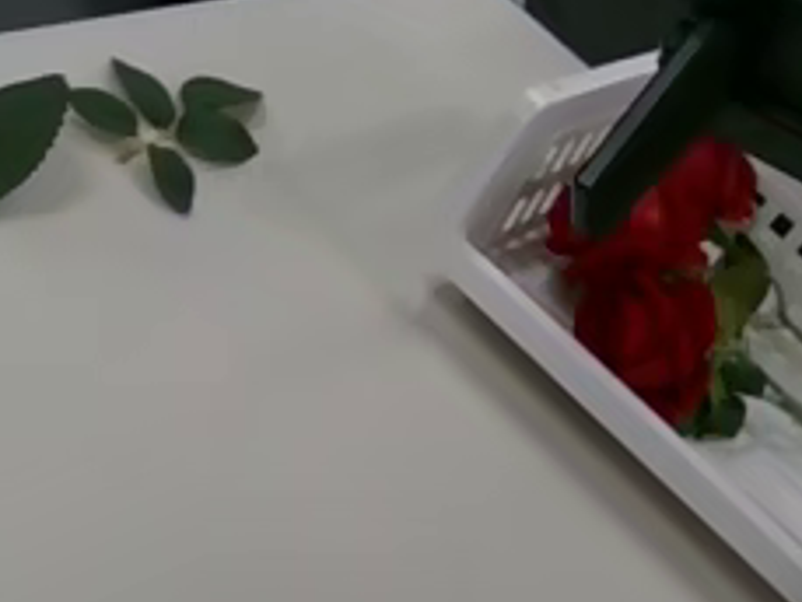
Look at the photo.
### How wide does the rose at <667, 341> measure? Tell me briefly.
Just about 8.3cm.

